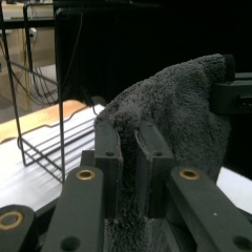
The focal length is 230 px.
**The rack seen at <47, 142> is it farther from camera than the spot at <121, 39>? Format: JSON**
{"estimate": false}

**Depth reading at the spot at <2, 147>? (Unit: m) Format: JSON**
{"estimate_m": 0.42}

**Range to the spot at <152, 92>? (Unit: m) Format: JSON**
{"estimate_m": 0.14}

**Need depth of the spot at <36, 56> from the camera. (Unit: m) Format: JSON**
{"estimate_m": 1.55}

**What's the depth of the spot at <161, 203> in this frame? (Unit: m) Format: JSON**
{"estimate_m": 0.08}

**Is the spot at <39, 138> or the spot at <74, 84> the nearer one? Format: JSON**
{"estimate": "spot at <39, 138>"}

